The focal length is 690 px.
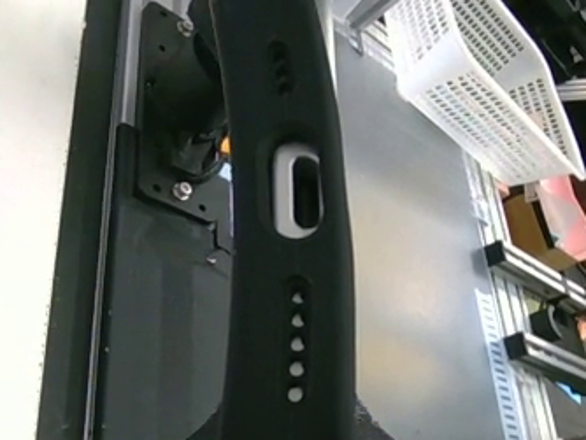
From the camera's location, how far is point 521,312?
870 mm

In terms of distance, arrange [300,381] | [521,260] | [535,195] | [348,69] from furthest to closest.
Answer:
[535,195] > [521,260] > [348,69] > [300,381]

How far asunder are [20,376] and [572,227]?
2669 mm

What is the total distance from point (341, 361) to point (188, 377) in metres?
0.386

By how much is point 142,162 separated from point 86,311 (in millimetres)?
126

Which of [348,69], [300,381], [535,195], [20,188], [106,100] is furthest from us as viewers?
[535,195]

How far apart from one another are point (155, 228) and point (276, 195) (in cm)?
41.2

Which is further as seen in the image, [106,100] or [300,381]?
[106,100]

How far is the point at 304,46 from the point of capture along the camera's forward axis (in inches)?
3.70

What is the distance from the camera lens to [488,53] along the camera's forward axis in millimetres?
1077

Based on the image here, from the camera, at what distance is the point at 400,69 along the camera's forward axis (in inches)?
34.19

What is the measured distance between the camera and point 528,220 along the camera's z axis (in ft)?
8.850

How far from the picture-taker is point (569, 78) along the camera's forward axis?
189.4 centimetres

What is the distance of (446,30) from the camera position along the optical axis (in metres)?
0.790

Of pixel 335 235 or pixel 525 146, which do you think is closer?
pixel 335 235

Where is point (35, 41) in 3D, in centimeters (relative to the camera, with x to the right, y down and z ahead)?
(-17.8, -12.3, 49.7)

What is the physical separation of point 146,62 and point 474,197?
1.696ft

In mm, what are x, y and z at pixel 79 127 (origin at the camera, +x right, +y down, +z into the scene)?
(-147, -63, 489)

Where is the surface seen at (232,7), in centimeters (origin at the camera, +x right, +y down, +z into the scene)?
(-0.8, -2.8, 9.8)

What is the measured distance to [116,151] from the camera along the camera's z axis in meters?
0.500

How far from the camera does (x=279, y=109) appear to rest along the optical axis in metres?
0.091

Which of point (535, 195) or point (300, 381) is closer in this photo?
point (300, 381)

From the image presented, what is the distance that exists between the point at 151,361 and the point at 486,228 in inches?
23.10
